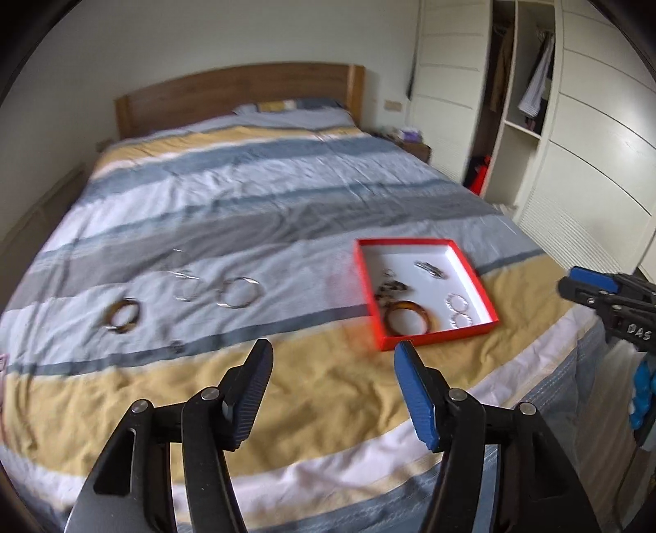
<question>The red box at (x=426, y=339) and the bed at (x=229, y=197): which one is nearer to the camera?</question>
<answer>The red box.</answer>
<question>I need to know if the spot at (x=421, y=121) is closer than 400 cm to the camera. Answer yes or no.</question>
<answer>Yes.</answer>
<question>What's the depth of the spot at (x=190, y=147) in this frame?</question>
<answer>105.3 cm.</answer>
